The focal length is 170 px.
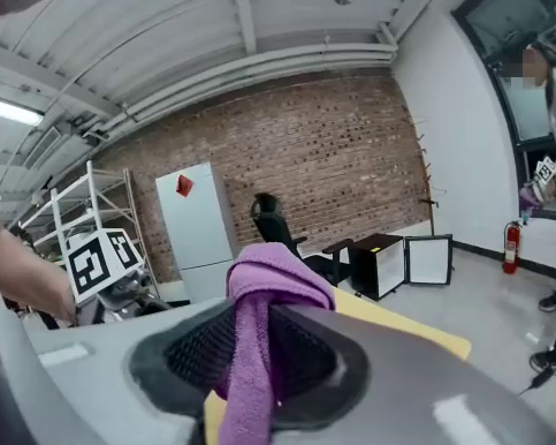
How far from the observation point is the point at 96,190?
47.10 inches

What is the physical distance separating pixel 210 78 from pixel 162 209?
141.7 centimetres

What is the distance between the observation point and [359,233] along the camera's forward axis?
1982 mm

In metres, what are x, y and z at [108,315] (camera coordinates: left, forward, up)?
(0.170, 0.118, -0.099)

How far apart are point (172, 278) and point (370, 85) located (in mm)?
3508

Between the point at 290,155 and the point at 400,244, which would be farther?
the point at 290,155

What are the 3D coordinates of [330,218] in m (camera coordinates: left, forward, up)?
(-0.593, 1.942, 0.043)

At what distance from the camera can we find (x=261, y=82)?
1.71 meters

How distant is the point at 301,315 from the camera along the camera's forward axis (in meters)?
0.08

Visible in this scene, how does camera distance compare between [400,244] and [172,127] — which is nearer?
[400,244]

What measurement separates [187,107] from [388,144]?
2.47 metres

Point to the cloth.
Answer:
(261, 330)

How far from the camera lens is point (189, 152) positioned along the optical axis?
1762 millimetres

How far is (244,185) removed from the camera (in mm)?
1848

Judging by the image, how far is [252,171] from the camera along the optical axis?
1834 mm

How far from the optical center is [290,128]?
1.79 meters

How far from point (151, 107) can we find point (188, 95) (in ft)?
1.51

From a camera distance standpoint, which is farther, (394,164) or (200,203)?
(394,164)
